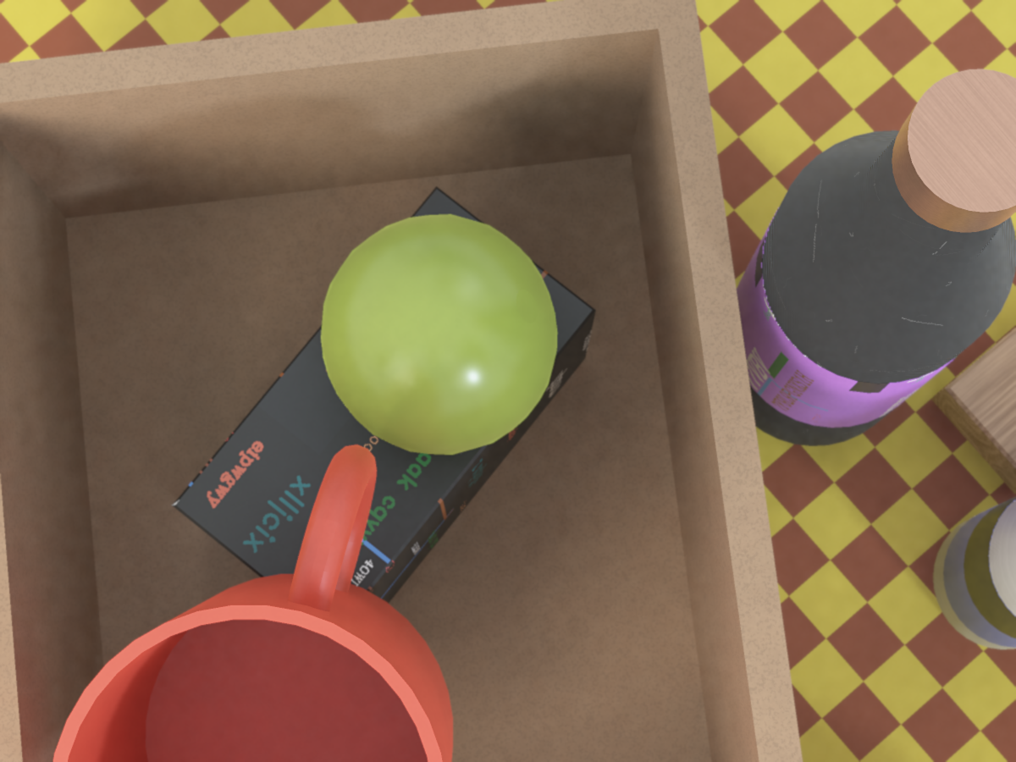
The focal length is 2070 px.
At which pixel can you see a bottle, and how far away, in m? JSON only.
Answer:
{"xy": [883, 263], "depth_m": 0.470}

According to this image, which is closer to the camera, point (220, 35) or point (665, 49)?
point (665, 49)

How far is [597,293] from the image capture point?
2.119 feet

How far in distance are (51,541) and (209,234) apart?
0.406 feet

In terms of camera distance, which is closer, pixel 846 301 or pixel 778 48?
pixel 846 301

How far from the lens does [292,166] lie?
2.042 feet

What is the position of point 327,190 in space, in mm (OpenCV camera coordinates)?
(-57, -60, 651)

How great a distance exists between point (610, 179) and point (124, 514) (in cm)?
18.4

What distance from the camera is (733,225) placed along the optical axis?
0.653 m

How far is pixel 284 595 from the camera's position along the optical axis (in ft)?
1.546

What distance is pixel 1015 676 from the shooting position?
0.629 meters

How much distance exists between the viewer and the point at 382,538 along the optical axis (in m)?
0.557

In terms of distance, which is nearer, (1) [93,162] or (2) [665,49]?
(2) [665,49]

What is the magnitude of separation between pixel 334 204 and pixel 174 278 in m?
0.055

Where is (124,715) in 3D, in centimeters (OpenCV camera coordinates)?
(-9.4, 8.2, 50.8)

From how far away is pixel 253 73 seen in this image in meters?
0.536

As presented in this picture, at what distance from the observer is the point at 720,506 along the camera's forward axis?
1.723ft

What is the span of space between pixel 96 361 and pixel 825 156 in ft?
0.820
